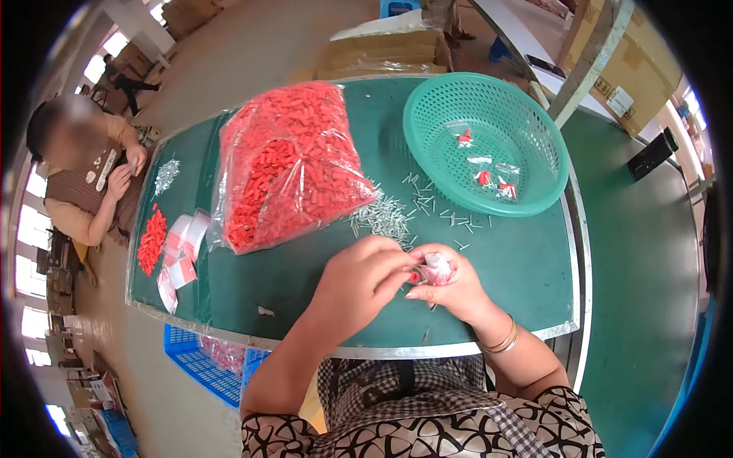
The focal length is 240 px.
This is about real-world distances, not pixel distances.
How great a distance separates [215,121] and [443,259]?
68.4 cm

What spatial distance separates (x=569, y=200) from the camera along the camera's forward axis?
33.7 cm

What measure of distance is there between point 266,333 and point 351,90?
0.54m

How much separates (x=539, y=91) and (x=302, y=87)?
0.57 metres

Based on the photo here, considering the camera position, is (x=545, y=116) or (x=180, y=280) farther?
(x=180, y=280)

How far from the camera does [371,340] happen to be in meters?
0.34

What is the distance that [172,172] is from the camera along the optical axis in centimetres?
47.8

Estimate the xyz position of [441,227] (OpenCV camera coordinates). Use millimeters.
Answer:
(122, -19, 361)

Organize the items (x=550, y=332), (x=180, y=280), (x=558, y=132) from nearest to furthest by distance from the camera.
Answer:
(x=558, y=132) → (x=550, y=332) → (x=180, y=280)

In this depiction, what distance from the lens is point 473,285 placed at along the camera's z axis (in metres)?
0.26

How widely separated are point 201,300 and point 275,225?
247 millimetres

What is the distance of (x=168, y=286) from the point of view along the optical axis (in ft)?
1.25

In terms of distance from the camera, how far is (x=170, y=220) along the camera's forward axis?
1.462 ft

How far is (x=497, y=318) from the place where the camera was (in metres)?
0.26

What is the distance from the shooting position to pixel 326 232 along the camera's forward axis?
1.265ft

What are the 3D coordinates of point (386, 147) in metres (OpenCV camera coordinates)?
(0.038, -0.170, 0.410)

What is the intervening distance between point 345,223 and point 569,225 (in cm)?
43.0

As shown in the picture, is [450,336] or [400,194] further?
[400,194]

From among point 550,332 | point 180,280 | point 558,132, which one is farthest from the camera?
point 180,280

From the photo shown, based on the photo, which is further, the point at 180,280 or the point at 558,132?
the point at 180,280

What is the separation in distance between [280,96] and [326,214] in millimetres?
251

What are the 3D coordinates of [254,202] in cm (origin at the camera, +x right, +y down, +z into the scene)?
(-20.9, -6.9, 40.3)

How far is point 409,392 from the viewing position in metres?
0.32
